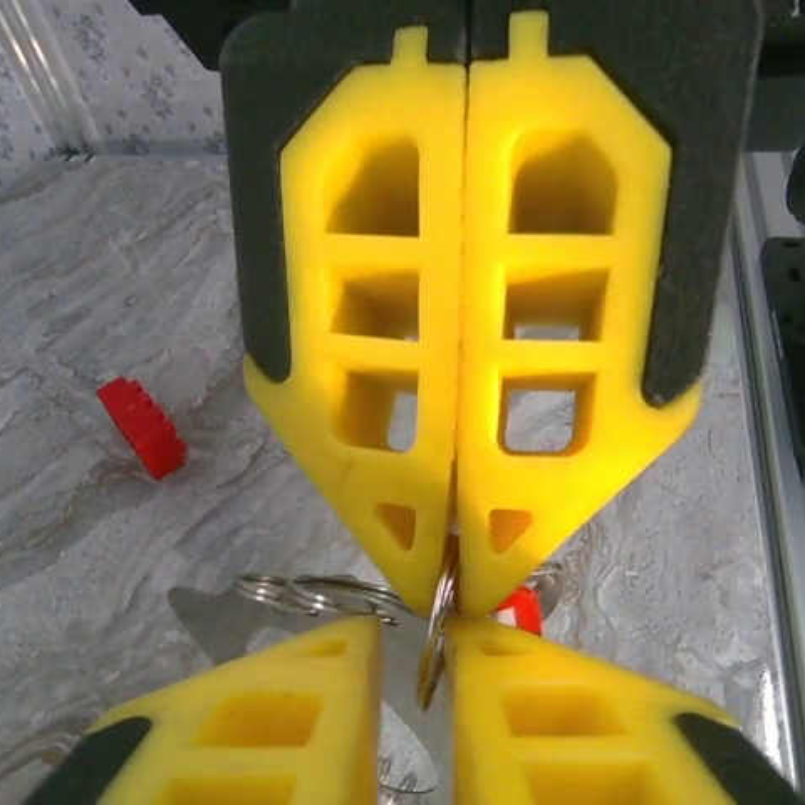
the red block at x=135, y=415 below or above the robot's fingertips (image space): Above.
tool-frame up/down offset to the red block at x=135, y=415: Down: 4 inches.
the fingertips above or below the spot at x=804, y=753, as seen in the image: Above.
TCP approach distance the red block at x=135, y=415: 11 inches.
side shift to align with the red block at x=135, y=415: Left: 6 inches.
